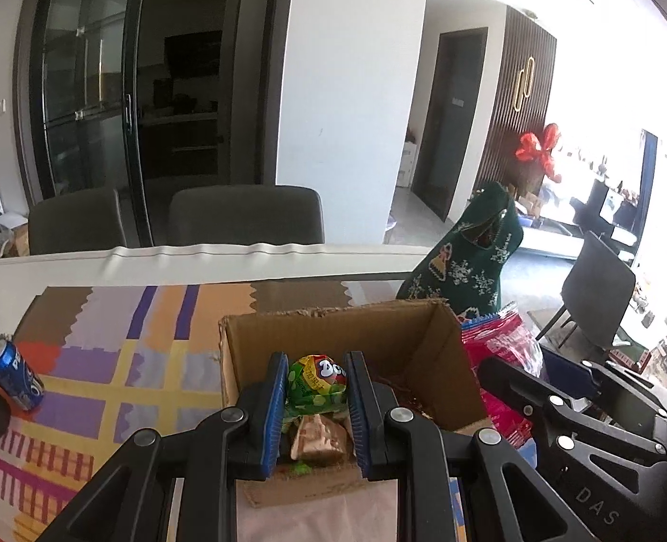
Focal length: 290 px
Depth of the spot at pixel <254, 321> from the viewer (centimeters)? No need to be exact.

Looks like 25 cm.

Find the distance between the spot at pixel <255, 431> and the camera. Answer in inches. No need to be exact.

3 in or so.

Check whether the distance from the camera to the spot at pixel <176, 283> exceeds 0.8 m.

no

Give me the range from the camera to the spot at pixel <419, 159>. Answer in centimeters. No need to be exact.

That's 333 cm.

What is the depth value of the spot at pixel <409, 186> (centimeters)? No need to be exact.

It's about 354 cm away.

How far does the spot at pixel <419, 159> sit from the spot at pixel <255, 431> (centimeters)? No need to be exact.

My estimate is 371 cm.

